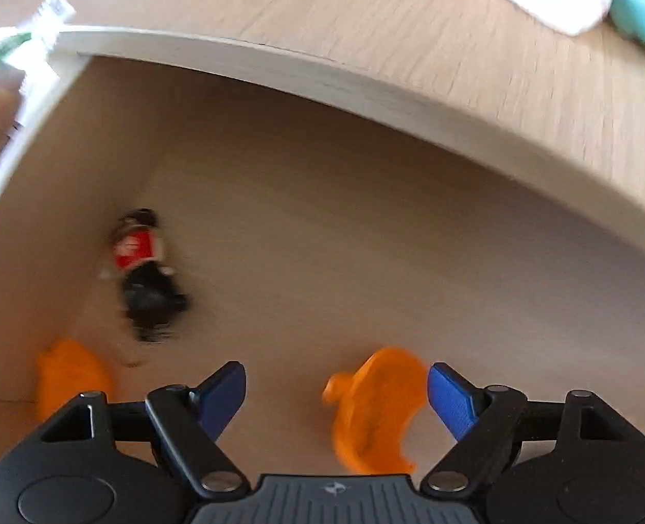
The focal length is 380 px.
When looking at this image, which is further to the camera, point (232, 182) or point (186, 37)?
point (232, 182)

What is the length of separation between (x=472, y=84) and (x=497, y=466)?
90 millimetres

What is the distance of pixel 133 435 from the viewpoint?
2.88 inches

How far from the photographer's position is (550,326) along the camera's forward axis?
0.189m

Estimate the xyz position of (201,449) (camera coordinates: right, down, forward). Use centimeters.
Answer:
(-2.3, 3.5, 6.3)

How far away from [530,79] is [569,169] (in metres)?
0.029

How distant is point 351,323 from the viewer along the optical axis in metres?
0.200

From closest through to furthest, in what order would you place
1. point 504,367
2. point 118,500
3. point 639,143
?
point 118,500, point 639,143, point 504,367

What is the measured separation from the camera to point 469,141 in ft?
0.294

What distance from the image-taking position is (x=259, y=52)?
0.314ft

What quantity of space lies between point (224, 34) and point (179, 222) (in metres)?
0.144

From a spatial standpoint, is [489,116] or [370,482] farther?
[489,116]

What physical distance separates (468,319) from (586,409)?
0.128m

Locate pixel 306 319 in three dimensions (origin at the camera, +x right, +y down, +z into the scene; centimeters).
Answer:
(-0.9, 3.1, 20.3)

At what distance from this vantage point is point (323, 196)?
0.729 ft

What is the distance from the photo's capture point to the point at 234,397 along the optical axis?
0.346 feet

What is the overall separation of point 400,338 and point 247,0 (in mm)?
172

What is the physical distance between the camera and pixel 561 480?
0.154 ft

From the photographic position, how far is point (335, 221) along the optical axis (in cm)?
21.7

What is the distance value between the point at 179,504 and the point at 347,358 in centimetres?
15.4

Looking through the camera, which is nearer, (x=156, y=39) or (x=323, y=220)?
(x=156, y=39)

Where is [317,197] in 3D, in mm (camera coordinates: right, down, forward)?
(-3, -38, 222)

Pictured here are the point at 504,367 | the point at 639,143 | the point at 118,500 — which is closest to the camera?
the point at 118,500
